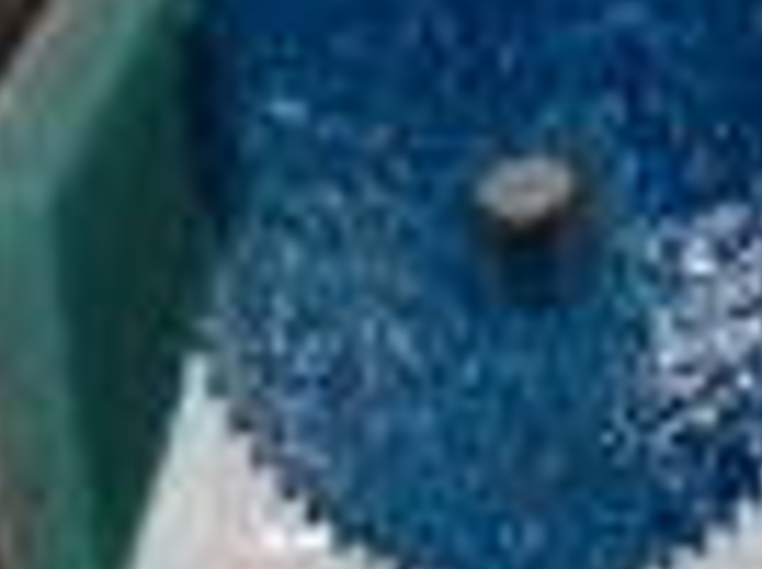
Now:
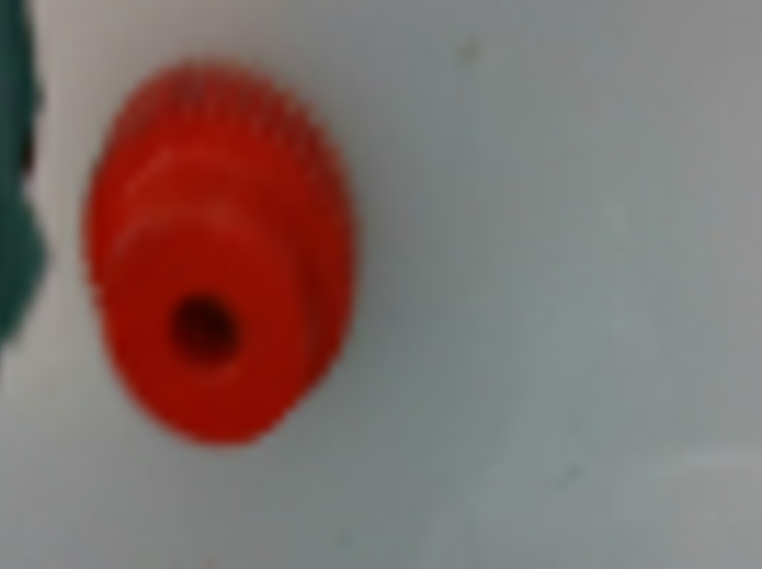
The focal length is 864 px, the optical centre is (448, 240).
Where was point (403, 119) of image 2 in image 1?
out of view
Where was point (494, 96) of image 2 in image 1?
out of view
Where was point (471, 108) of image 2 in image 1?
out of view
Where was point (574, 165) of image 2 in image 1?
out of view
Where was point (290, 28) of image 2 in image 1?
out of view
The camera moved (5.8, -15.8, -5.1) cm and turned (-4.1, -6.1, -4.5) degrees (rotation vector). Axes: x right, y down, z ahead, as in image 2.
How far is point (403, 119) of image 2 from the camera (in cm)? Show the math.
Same point in image 1: out of view, so can't triangulate
Depth by eye ≈ 26.5 cm
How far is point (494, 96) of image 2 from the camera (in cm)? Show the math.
Same point in image 1: out of view, so can't triangulate
Depth by eye ≈ 26.1 cm
